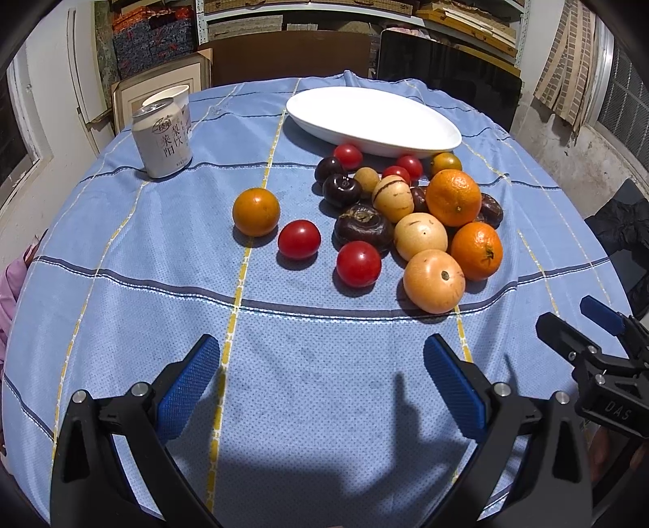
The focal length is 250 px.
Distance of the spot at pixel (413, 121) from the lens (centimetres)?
approx. 34.9 centimetres
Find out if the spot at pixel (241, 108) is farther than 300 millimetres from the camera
yes
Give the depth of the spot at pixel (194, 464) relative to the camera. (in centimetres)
approx. 9.6 centimetres
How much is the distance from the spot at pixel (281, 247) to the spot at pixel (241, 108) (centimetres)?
approx. 37.0 centimetres
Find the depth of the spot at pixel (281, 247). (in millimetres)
approx. 170 millimetres
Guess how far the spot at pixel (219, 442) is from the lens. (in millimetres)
approx. 107 millimetres
